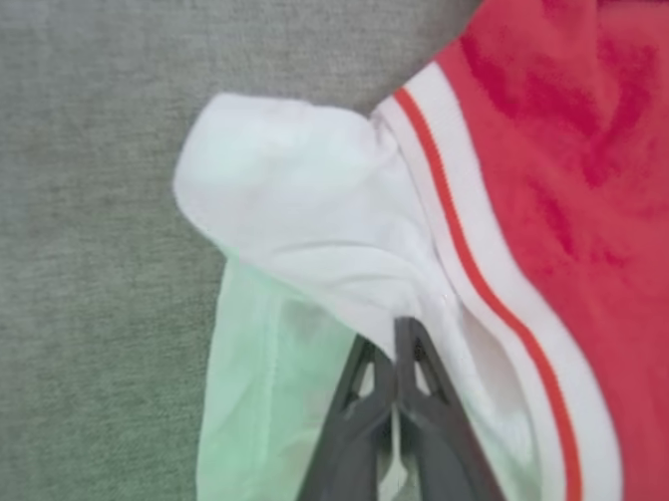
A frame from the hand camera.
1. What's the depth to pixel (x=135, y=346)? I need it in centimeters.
12.7cm.
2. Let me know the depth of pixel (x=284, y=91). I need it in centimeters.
13.9cm.
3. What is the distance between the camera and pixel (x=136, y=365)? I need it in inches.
5.0in.
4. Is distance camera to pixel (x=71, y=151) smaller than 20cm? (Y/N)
Y.
